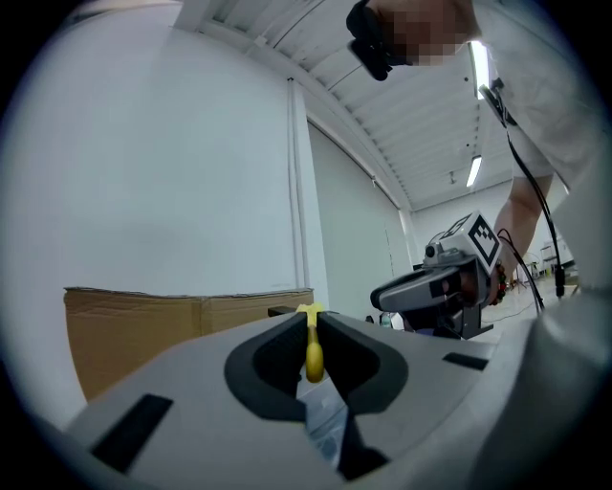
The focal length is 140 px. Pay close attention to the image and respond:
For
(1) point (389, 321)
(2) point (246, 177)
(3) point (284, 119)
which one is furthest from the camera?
(1) point (389, 321)

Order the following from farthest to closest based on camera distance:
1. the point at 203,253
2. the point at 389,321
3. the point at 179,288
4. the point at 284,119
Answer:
1. the point at 389,321
2. the point at 284,119
3. the point at 203,253
4. the point at 179,288

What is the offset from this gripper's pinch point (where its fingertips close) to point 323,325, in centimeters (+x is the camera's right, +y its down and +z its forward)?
(0.3, 0.7, -1.4)

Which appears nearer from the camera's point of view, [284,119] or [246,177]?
[246,177]

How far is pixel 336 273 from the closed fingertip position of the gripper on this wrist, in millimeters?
890

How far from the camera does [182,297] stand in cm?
21.9

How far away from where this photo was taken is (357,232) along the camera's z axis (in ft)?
4.407

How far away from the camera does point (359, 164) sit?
6.518 ft

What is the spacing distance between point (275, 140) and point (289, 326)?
2.435ft

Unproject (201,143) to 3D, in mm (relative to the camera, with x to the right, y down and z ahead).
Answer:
(-336, -310, 333)

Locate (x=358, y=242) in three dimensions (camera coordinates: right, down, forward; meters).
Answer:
(0.459, 0.001, 1.307)

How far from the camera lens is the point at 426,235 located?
354.7 centimetres

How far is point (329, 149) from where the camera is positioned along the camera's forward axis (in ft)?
4.703

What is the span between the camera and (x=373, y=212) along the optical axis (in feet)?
6.110

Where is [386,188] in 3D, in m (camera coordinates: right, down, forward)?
(1.627, -1.142, 2.701)

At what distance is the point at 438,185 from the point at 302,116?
4206 millimetres

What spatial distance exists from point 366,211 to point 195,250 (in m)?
1.766

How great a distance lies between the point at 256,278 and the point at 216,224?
17.8 centimetres

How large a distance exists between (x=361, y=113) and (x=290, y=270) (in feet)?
7.453

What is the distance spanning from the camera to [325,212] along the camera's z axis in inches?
41.40

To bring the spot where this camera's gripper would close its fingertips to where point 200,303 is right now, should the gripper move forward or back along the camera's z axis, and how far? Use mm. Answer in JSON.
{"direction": "forward", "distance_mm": 126}

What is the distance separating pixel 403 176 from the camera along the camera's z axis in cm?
280.8

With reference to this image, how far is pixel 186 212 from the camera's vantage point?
28.4 centimetres

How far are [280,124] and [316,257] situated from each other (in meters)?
0.723

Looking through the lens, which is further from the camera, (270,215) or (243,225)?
(270,215)

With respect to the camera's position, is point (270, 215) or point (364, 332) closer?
point (364, 332)

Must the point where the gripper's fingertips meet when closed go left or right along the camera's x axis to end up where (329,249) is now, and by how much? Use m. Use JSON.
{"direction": "right", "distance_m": 0.132}
